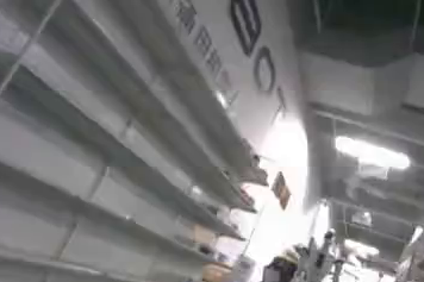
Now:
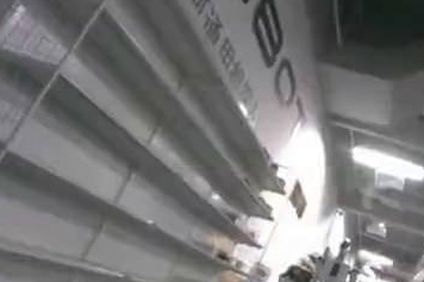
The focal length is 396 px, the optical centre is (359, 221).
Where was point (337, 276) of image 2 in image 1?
[322, 267]
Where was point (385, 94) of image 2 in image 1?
[366, 82]
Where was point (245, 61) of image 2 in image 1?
[222, 49]
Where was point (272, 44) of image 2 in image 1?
[250, 32]
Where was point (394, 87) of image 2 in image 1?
[376, 75]
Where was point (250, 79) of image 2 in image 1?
[228, 68]
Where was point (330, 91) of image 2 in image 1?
[311, 79]
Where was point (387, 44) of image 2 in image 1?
[368, 31]
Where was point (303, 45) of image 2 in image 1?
[282, 33]
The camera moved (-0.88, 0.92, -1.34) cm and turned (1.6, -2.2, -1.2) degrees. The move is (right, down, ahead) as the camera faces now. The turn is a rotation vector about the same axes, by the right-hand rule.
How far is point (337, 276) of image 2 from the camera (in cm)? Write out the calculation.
Match in image 1: (322, 267)
Lens distortion: small
Without the rotation = (322, 267) rotated by (-1.6, 2.2, 1.2) degrees = (336, 277)
Parallax in x = 336 − 337 = -1 px, too small to triangulate
Depth by eye ≈ 472.9 cm
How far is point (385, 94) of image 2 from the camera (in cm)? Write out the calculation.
Match in image 1: (366, 82)
Lens distortion: small
Without the rotation = (366, 82) rotated by (-1.6, 2.2, 1.2) degrees = (384, 94)
Parallax in x = 384 − 385 = -1 px, too small to triangulate
Depth by eye ≈ 498.4 cm
